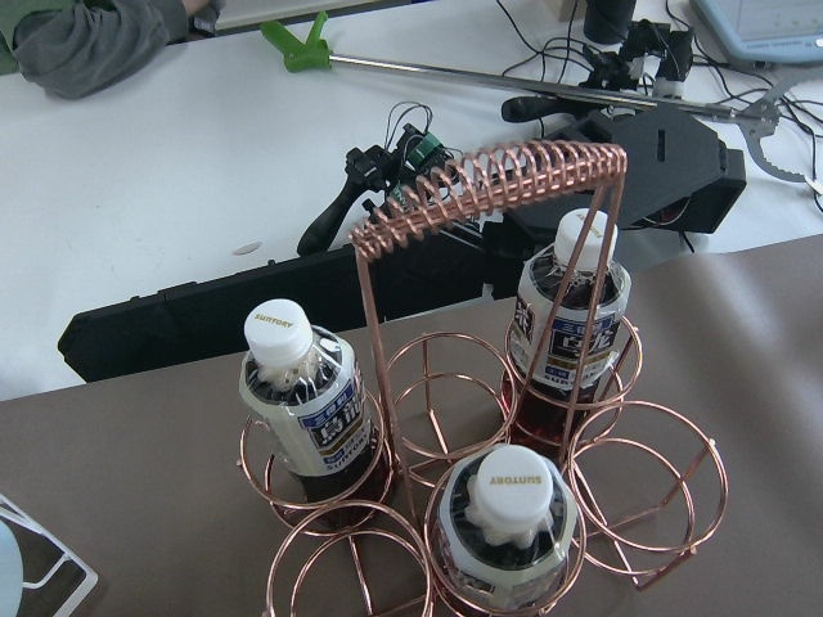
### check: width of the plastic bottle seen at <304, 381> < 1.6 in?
no

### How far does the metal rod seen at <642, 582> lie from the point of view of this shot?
16.1 in

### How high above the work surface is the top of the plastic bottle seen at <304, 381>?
8.5 in

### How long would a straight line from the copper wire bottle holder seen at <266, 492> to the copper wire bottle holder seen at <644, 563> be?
10.4 in

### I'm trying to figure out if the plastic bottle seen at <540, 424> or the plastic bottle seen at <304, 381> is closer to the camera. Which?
the plastic bottle seen at <304, 381>

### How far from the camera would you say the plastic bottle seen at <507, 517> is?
9.4 in

